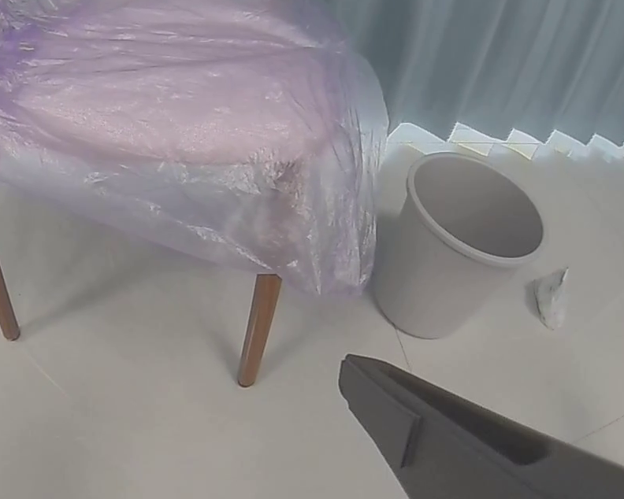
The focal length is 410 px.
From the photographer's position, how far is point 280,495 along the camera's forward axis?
49.9 cm

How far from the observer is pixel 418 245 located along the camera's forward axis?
0.587 meters

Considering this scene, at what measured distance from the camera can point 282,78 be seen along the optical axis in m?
0.300

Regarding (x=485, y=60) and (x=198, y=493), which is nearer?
(x=198, y=493)

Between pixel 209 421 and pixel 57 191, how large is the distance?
41.7cm

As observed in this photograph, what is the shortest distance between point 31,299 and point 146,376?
22.7 cm

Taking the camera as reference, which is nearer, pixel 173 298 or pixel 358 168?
pixel 358 168

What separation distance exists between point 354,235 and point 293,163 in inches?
2.39

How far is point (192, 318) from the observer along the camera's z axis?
624 millimetres

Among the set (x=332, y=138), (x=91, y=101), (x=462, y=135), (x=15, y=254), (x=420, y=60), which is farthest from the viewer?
(x=462, y=135)

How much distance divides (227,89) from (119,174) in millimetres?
108

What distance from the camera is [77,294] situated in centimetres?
57.8

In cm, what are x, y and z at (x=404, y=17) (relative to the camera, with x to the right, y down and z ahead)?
(21.8, -45.1, 78.4)

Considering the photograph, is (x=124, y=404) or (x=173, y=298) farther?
(x=173, y=298)

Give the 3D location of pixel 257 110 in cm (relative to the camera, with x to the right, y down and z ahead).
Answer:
(-3.4, -9.5, 27.2)

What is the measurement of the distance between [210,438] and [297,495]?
0.430ft

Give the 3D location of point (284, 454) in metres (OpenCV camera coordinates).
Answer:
(-0.022, 0.269, 0.536)

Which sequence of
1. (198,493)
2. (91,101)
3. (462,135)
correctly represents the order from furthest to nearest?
(462,135) → (198,493) → (91,101)

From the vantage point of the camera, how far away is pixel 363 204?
0.287 meters

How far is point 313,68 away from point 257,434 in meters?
0.454

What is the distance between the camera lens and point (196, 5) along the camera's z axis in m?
0.354

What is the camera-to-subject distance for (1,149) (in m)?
0.195

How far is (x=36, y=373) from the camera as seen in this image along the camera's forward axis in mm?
478
